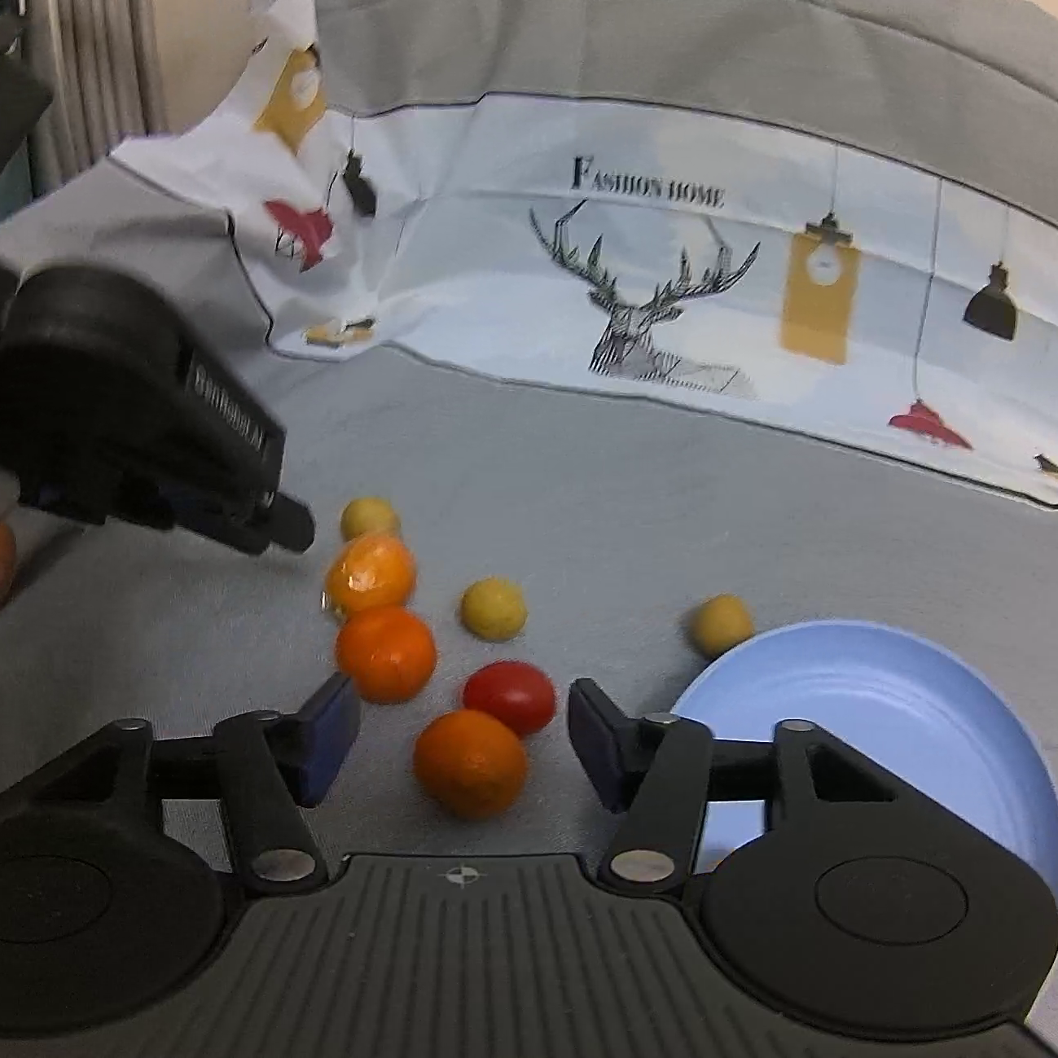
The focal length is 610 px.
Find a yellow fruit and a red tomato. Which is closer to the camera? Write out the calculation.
Yellow fruit: pixel (494, 612), depth ≈ 24.2 cm
Red tomato: pixel (517, 692), depth ≈ 20.8 cm
Depths: 20.8 < 24.2
Closer to the camera: red tomato
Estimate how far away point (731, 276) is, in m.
0.429
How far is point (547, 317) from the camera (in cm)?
46.3
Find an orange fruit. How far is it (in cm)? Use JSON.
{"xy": [471, 762], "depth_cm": 18.3}
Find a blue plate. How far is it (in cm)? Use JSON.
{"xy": [884, 689], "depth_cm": 20.8}
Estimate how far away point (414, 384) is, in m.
0.392
